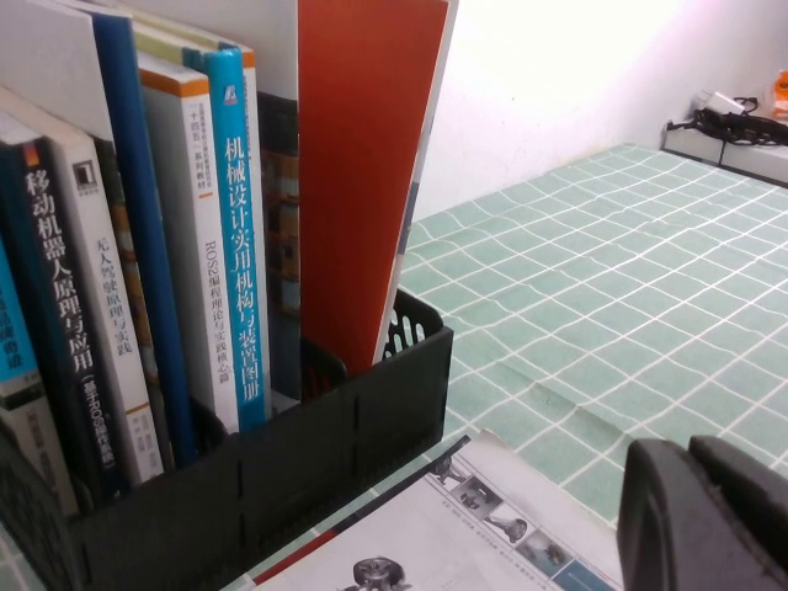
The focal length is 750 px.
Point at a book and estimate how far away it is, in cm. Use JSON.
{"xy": [86, 212], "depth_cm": 30.9}
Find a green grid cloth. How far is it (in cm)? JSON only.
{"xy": [608, 289], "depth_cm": 72.7}
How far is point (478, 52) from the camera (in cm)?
78.7
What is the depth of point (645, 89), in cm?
106.9
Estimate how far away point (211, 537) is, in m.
0.387
